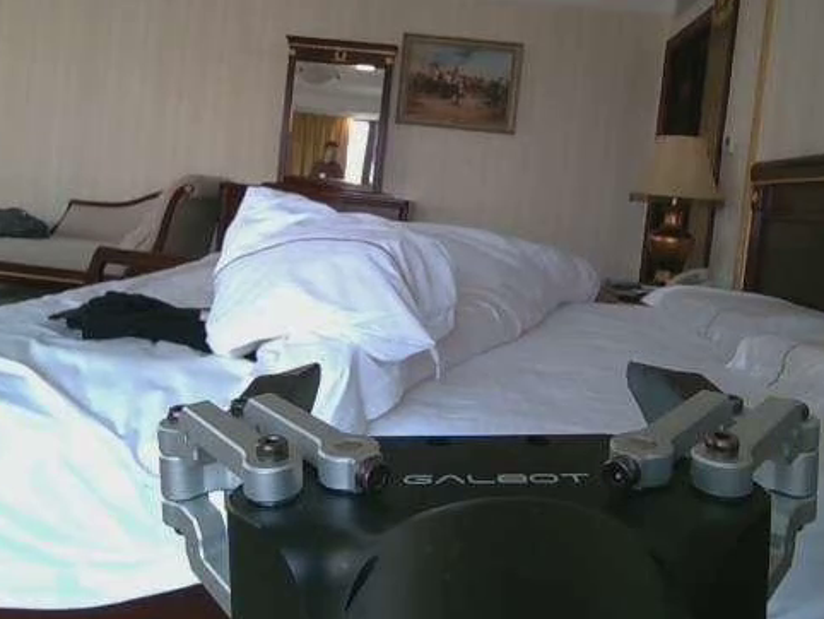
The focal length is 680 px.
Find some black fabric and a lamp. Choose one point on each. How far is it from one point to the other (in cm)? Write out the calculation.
Black fabric: pixel (19, 223), depth: about 410.5 cm
Lamp: pixel (681, 175), depth: about 304.1 cm
Offset across the image: about 367.1 cm
Depth offset = 410.5 - 304.1 = 106.4 cm
Total distance = sqrt(offset across the image^2 + depth offset^2) = sqrt(367.1^2 + 106.4^2) = 382.2 cm
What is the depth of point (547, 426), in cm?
103.3
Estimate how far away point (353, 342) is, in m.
0.940
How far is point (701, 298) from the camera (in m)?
2.209
